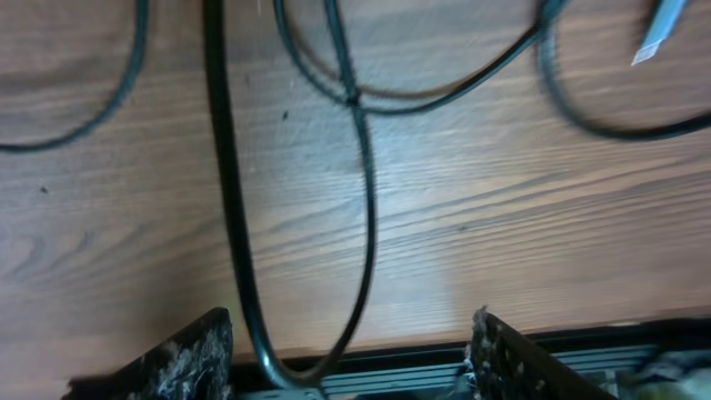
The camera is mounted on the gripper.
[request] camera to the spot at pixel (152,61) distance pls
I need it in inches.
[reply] around 5.4 inches
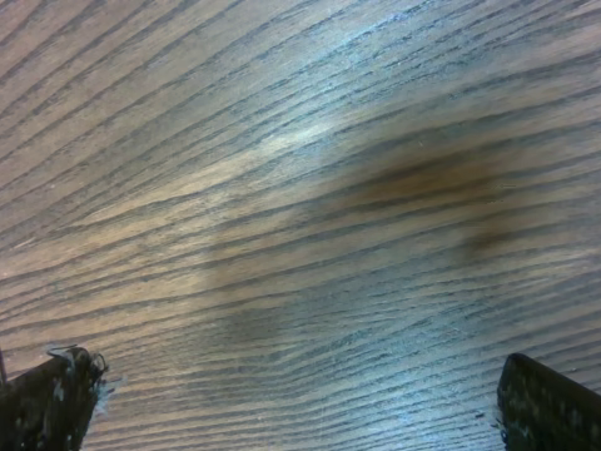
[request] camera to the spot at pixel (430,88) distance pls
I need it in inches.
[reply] around 4.8 inches
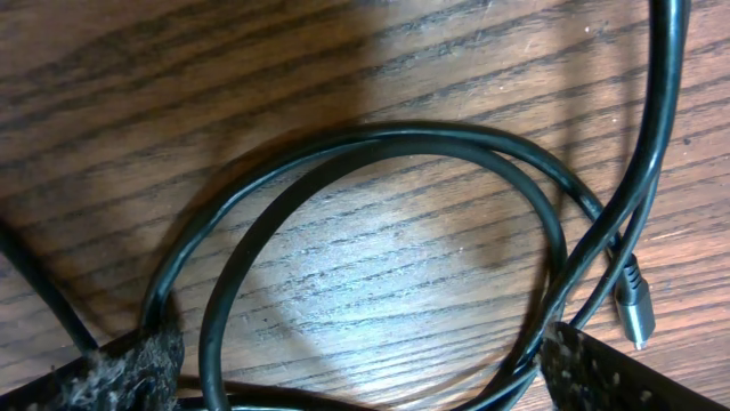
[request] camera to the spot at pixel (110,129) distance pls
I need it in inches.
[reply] around 3.0 inches
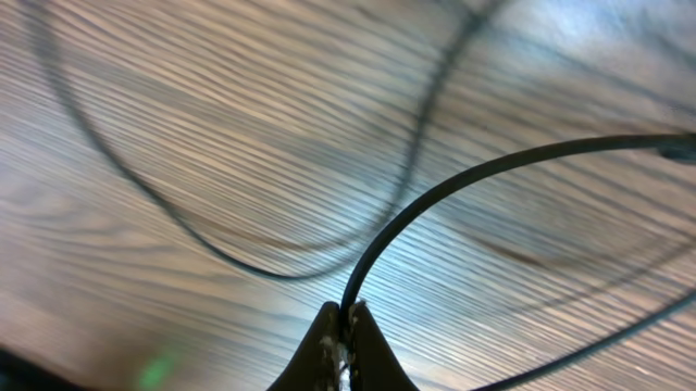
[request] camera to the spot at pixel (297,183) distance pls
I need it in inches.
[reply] around 6.3 inches
